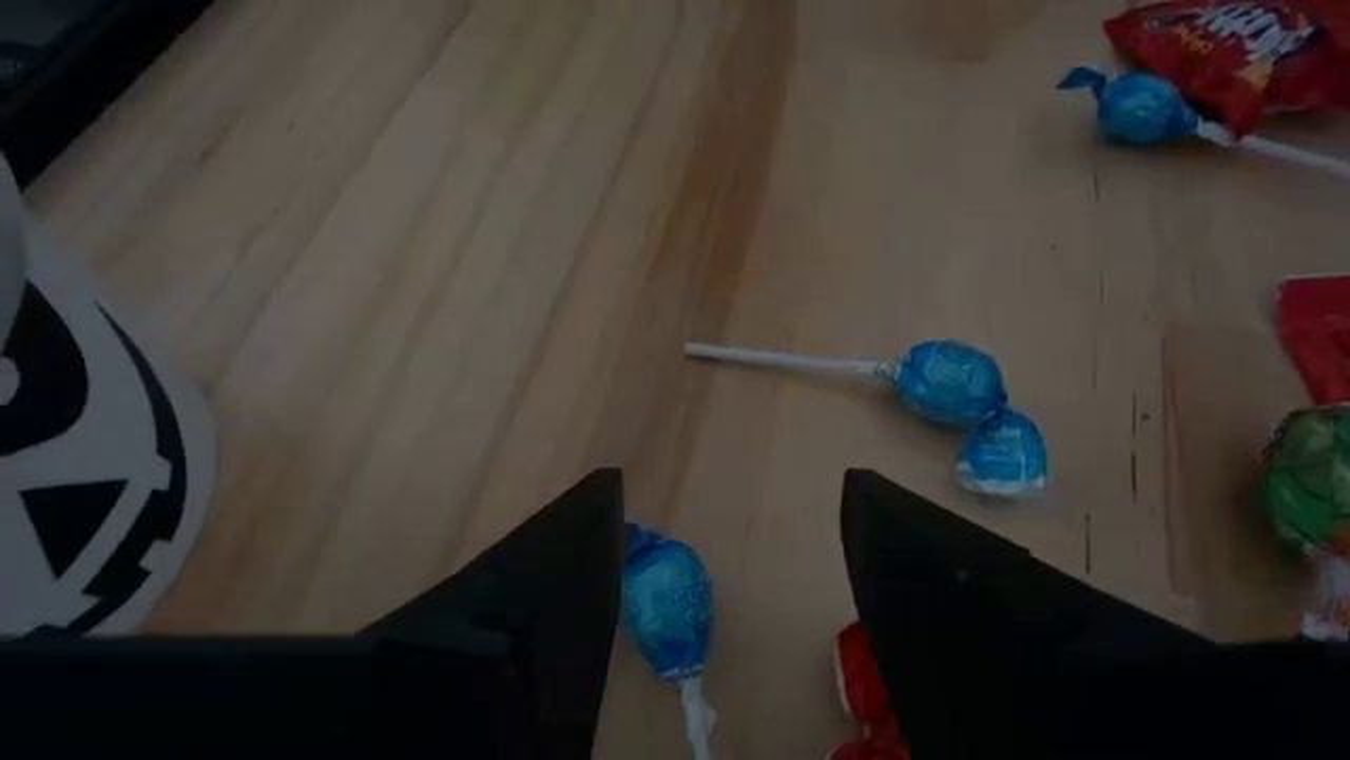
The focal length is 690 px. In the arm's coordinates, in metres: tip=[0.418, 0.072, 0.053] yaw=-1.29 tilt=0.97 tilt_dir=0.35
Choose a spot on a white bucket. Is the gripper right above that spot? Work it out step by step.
White bucket: pixel (72, 457)
Going straight down, the gripper lands at: (750, 605)
Error right in the image ≈ -0.134 m
Error up in the image ≈ 0.019 m
Image right, in the arm's axes = (cos(yaw), sin(yaw)) = (cos(-1.29), sin(-1.29)) = (0.277, -0.961)
Image up, in the arm's axes = (-sin(yaw), cos(yaw)) = (0.961, 0.277)
Move = error right × image right + error up × image up = -0.134 × (0.277, -0.961) + 0.019 × (0.961, 0.277) = (-0.019, 0.134) m
Goal = tip + move = (0.418, 0.072) + (-0.019, 0.134) = (0.399, 0.206) m
Distance to move = √((-0.019)² + 0.134²) = 0.135 m
Lined up (within 0.02 m)? 0.135 ≥ 0.02, so no
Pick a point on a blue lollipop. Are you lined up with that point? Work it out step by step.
Blue lollipop: pixel (665, 602)
Going straight down, the gripper lands at: (750, 605)
Error right in the image ≈ -0.017 m
Error up in the image ≈ -0.004 m
Image right, in the arm's axes = (cos(yaw), sin(yaw)) = (cos(-1.29), sin(-1.29)) = (0.277, -0.961)
Image up, in the arm's axes = (-sin(yaw), cos(yaw)) = (0.961, 0.277)
Move = error right × image right + error up × image up = -0.017 × (0.277, -0.961) + (-0.004) × (0.961, 0.277) = (-0.009, 0.015) m
Goal = tip + move = (0.418, 0.072) + (-0.009, 0.015) = (0.409, 0.087) m
Distance to move = √((-0.009)² + 0.015²) = 0.017 m
Lined up (within 0.02 m)? 0.017 < 0.02, so yes
